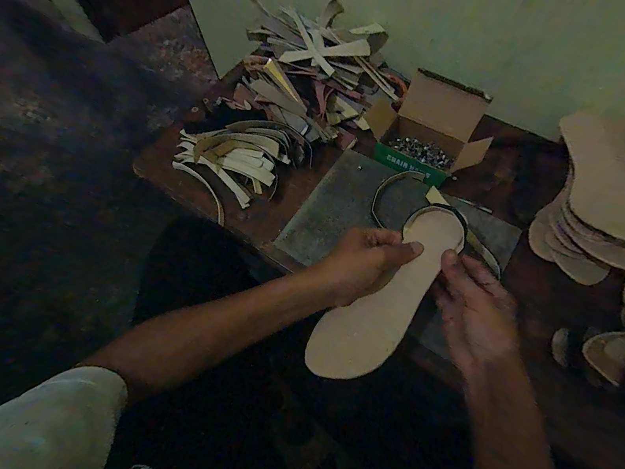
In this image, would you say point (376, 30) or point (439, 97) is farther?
point (376, 30)

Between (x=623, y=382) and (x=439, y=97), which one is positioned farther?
(x=439, y=97)

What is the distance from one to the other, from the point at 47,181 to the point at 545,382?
678mm

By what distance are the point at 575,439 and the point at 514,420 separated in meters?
0.134

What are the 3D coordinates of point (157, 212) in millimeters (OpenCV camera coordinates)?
(-273, -38, 510)

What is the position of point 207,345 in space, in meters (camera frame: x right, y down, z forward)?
(-0.112, 0.118, 0.309)

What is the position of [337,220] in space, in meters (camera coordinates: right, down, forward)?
(0.038, -0.021, 0.443)

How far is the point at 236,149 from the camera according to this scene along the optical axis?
493 mm

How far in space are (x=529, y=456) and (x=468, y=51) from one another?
58.2cm

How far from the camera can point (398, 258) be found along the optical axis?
0.318m

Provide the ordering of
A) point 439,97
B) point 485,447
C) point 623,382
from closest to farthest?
point 485,447
point 623,382
point 439,97

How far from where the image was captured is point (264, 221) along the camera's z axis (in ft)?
1.571

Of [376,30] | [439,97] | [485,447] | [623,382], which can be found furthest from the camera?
[376,30]

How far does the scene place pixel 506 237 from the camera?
422 millimetres

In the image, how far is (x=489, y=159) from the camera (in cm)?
49.3

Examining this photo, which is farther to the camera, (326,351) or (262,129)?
(262,129)

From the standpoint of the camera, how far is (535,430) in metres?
0.259

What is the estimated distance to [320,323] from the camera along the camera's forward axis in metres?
0.387

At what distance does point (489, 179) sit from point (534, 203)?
0.074 metres

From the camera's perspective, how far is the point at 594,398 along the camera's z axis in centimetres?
32.3

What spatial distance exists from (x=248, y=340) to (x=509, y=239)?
38.5 cm

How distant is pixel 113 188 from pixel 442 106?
571 mm

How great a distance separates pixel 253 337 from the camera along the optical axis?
1.037 ft
